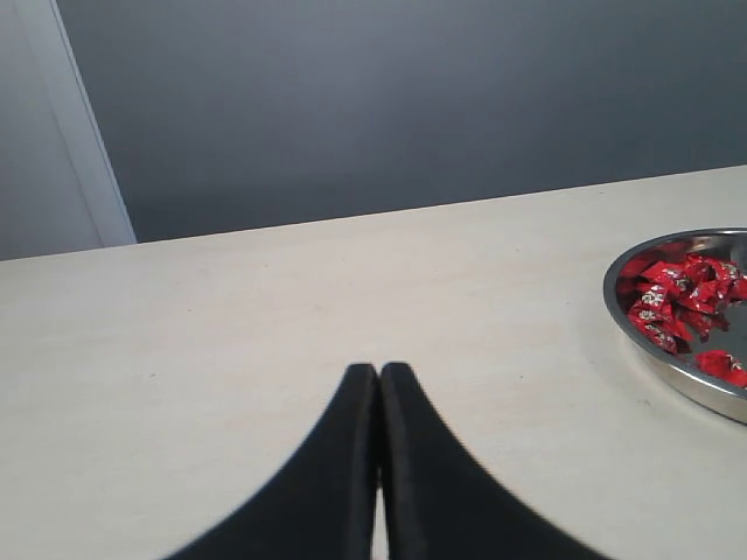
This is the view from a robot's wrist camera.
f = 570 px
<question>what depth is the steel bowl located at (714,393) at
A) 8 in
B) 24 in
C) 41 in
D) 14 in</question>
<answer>D)</answer>
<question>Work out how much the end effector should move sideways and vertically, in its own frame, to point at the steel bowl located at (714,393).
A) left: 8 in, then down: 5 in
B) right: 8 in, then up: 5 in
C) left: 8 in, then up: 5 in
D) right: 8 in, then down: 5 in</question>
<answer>D)</answer>
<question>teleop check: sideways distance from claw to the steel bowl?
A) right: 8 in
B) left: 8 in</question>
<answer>A)</answer>
